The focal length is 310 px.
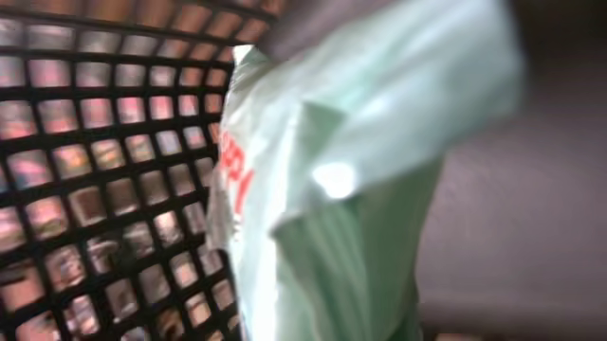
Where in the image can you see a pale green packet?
[360, 142]

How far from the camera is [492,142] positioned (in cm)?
14.7

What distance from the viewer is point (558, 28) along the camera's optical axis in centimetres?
12.2

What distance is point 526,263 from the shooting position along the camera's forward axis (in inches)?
5.94

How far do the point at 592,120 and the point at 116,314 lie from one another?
28.9 cm

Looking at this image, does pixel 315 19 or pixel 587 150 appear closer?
pixel 587 150

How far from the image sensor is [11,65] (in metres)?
0.162

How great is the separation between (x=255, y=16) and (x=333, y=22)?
0.162 ft

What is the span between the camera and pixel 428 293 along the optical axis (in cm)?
19.4

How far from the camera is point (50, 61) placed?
0.552 ft

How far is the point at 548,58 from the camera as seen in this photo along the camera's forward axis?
0.126 metres

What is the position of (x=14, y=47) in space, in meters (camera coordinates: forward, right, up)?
(0.150, -0.143, 0.061)

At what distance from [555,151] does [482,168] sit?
1.19 inches

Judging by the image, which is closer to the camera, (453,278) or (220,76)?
(453,278)

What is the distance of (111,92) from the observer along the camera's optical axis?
0.719ft

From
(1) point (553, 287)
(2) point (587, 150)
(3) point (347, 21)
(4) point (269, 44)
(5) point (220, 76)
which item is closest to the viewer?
(2) point (587, 150)

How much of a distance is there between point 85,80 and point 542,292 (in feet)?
0.945

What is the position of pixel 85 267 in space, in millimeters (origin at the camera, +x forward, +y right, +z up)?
(208, -150, -66)
